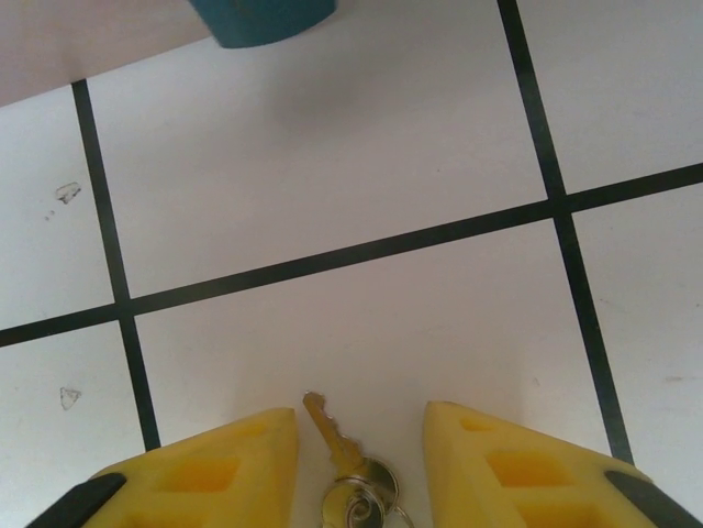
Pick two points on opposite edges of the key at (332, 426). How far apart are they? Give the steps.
Real size ≈ 1.9 cm
Opposite edges: (316, 393), (355, 472)
Apparent size = sqrt((355 - 316)^2 + (472 - 393)^2) = 88 px
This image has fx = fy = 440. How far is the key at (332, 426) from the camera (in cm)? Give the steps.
Depth = focal length * real size / apparent size = 440 * 1.9 / 88 = 9.5 cm
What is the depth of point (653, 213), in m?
0.090
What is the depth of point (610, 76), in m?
0.091
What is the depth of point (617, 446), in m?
0.089
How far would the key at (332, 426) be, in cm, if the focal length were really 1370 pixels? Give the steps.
Depth = focal length * real size / apparent size = 1370 * 1.9 / 88 = 29.6 cm
